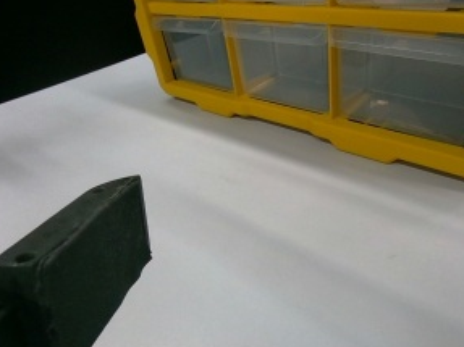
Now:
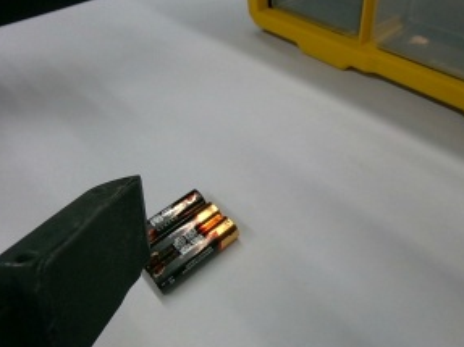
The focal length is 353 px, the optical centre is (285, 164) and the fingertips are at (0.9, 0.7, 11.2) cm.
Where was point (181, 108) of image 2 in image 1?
[97, 159]
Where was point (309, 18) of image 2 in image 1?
[204, 83]
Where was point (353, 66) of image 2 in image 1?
[236, 113]
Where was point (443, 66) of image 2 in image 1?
[291, 102]
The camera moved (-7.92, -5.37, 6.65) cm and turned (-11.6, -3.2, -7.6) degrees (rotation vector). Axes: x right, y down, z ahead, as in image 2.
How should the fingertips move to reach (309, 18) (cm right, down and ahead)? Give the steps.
Same point in image 1: (204, 83)
Lens distortion: small
With the camera's turn undone = (204, 83) rotated by (11.6, 3.2, 7.6) degrees = (236, -5)
Parallax in x = 236 − 309 = -73 px
Pixels from centre = 236 − 285 = -49 px
Depth = (focal length × move right − pixels from centre × move ahead) ÷ parallax = (353 × (-7.92) − (-49) × 6.65) ÷ (-73) = (-2795.76 − (-325.85)) ÷ (-73) = -2469.91 ÷ (-73) = 33.8 cm
Right of the camera = (x − centre x) × depth ÷ focal length = (309 − 285) × 33.8 ÷ 353 = 2.3 cm
Down from the camera = (y − centre y) × depth ÷ focal length = (18 − 164) × 33.8 ÷ 353 = -14.0 cm
Offset = (right, down, depth) − fingertips = (2.3, -14.0, 33.8) − (0.9, 0.7, 11.2) = (1.4, -14.7, 22.6) cm
If I closed now, would that point be between the fingertips? no
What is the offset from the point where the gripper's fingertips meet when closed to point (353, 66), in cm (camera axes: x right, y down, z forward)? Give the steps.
Same point in image 1: (236, 113)
Lens distortion: small
With the camera's turn undone = (236, 113) rotated by (11.6, 3.2, 7.6) degrees = (266, 32)
Parallax in x = 266 − 353 = -87 px
Pixels from centre = 266 − 285 = -19 px
Depth = (focal length × move right − pixels from centre × move ahead) ÷ parallax = (353 × (-7.92) − (-19) × 6.65) ÷ (-87) = (-2795.76 − (-126.35)) ÷ (-87) = -2669.41 ÷ (-87) = 30.7 cm
Right of the camera = (x − centre x) × depth ÷ focal length = (353 − 285) × 30.7 ÷ 353 = 5.9 cm
Down from the camera = (y − centre y) × depth ÷ focal length = (66 − 164) × 30.7 ÷ 353 = -8.5 cm
Offset = (right, down, depth) − fingertips = (5.9, -8.5, 30.7) − (0.9, 0.7, 11.2) = (5.0, -9.2, 19.5) cm
If I closed now, would that point be between the fingertips? no
